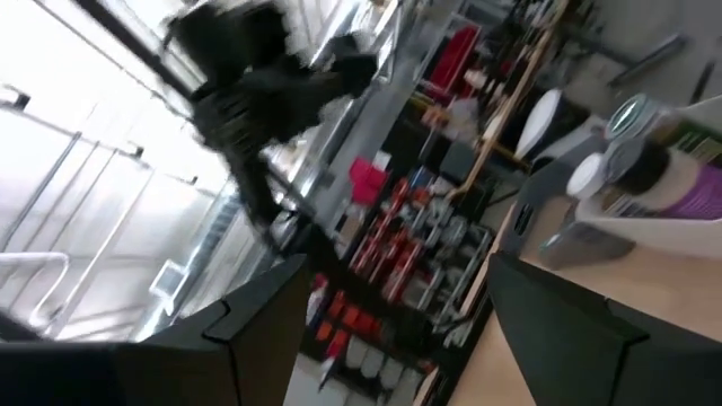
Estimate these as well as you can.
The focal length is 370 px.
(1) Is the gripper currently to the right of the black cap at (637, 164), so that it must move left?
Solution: no
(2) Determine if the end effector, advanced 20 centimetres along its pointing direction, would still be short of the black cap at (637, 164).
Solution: no
